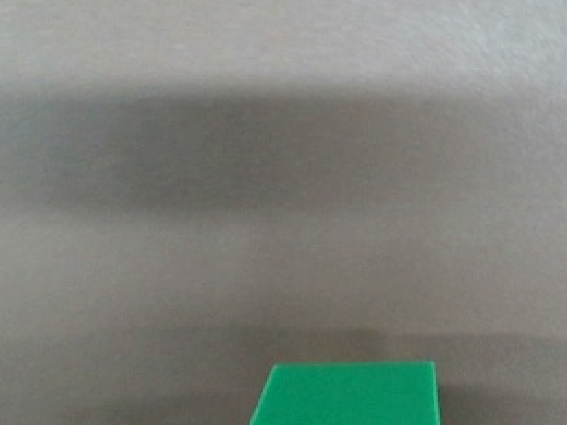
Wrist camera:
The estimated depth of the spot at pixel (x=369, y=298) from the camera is 17.8cm.
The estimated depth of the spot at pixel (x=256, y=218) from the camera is 17.9cm.
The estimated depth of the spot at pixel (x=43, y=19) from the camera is 17.9cm.
